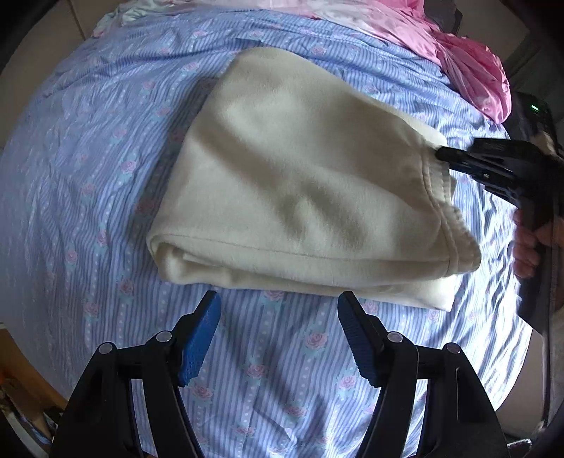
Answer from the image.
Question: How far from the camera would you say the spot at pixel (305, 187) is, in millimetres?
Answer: About 161 millimetres

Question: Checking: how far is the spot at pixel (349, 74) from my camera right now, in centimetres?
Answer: About 24.9 centimetres

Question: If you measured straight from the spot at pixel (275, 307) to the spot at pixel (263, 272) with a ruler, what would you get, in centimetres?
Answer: About 5.8 centimetres

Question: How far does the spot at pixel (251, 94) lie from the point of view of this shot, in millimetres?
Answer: About 168 millimetres

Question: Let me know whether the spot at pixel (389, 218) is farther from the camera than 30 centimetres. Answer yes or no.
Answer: No

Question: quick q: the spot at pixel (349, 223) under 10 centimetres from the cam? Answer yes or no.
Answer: No

